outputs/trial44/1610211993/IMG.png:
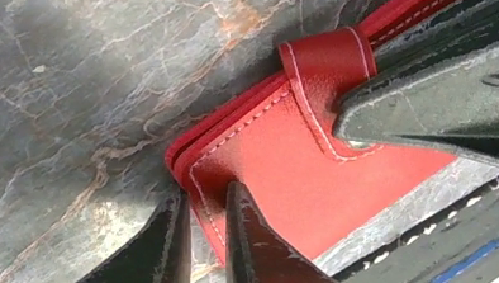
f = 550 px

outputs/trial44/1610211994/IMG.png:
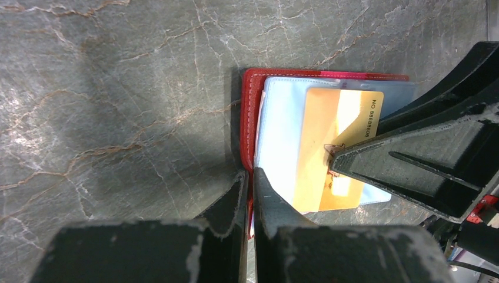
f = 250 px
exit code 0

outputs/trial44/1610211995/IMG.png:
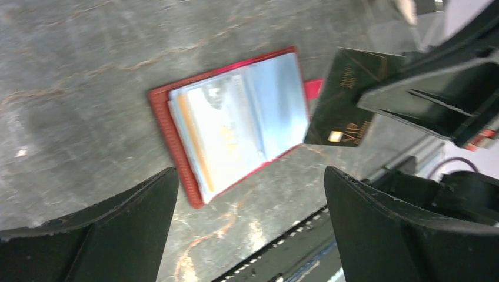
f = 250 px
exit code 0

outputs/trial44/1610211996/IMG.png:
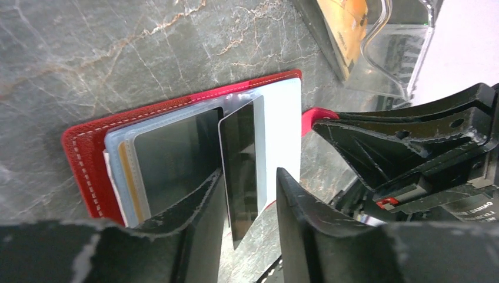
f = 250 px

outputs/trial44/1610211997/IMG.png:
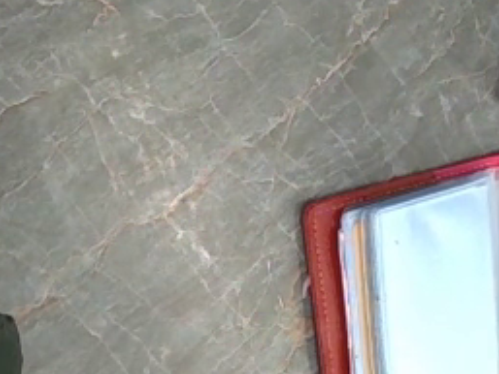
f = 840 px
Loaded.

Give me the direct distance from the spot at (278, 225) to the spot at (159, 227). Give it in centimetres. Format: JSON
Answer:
{"value_cm": 4.4}
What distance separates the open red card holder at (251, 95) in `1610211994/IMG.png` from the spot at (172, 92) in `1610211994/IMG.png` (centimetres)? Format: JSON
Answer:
{"value_cm": 4.0}
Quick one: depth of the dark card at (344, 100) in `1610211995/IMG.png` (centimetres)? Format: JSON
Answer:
{"value_cm": 19.5}
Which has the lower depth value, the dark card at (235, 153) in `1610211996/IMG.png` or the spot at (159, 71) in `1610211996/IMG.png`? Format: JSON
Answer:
{"value": "spot at (159, 71) in `1610211996/IMG.png`"}
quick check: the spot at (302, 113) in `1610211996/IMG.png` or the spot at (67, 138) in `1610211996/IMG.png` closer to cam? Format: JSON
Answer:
{"value": "spot at (67, 138) in `1610211996/IMG.png`"}
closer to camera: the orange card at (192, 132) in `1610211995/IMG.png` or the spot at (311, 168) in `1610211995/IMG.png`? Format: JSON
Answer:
{"value": "orange card at (192, 132) in `1610211995/IMG.png`"}
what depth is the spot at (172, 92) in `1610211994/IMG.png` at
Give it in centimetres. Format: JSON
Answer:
{"value_cm": 11.7}
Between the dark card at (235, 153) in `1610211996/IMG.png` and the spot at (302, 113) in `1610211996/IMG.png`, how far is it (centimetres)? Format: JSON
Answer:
{"value_cm": 9.9}
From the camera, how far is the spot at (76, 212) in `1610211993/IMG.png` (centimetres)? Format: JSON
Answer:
{"value_cm": 13.2}
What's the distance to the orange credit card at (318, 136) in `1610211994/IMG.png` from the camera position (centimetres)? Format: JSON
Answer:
{"value_cm": 16.3}
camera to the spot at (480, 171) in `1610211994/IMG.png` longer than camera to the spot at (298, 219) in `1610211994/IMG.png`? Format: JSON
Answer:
{"value": true}
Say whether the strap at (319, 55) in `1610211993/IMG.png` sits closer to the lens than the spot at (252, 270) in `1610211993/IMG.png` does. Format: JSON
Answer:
{"value": false}
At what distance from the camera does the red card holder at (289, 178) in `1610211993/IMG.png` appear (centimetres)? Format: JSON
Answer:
{"value_cm": 15.4}
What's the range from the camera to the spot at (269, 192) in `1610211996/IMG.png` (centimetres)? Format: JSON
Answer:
{"value_cm": 19.4}
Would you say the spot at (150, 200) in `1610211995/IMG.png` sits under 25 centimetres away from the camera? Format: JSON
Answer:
{"value": true}
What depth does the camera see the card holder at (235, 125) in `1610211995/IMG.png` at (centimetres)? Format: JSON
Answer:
{"value_cm": 22.3}
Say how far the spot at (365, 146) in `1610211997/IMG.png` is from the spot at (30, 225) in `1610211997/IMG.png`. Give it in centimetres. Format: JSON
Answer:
{"value_cm": 12.3}
